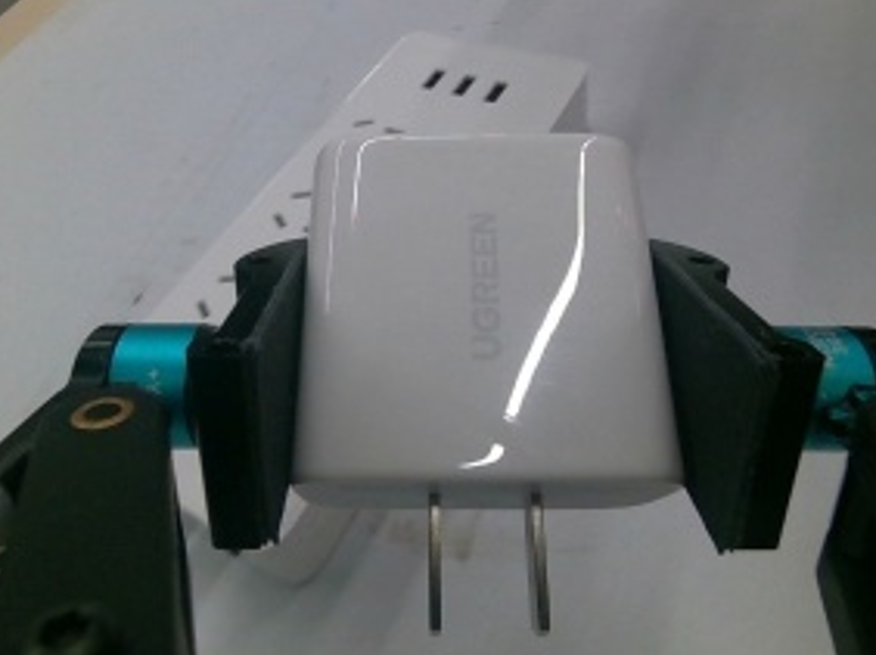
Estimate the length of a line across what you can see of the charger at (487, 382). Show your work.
Physical size ≈ 5.0 cm
Edges: (304, 386), (667, 379)
Size in pixels = √((667 - 304)² + (386 - 379)²) = 363 px
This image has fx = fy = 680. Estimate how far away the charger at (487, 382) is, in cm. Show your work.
Distance from the camera = focal length × physical size / size in pixels = 680 × 5.0 / 363 = 9.4 cm
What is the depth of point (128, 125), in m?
0.345
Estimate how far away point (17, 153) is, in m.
0.346
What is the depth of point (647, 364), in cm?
9.2
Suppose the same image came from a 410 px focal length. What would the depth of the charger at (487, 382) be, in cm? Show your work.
Distance from the camera = focal length × physical size / size in pixels = 410 × 5.0 / 363 = 5.6 cm
